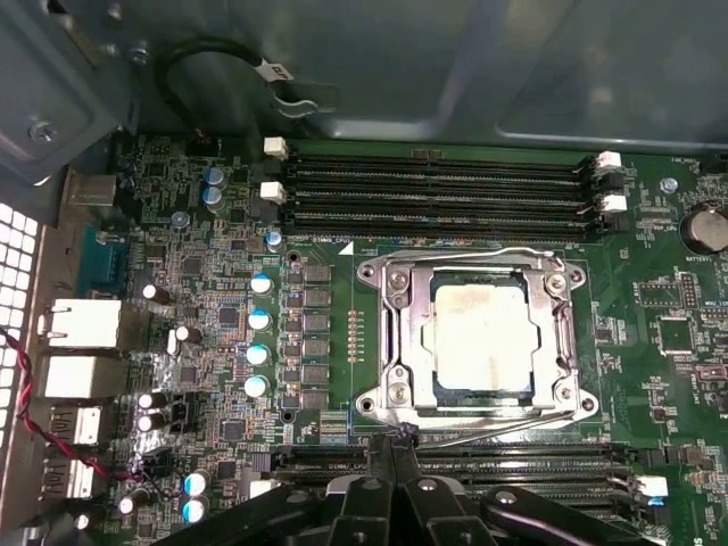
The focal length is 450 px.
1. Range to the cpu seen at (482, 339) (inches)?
The depth is 7 inches.
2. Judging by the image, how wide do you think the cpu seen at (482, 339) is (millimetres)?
Roughly 45 millimetres.
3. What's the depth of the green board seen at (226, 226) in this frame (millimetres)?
The green board seen at (226, 226) sits about 199 millimetres away.
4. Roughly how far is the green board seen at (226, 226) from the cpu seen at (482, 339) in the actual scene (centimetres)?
12 centimetres
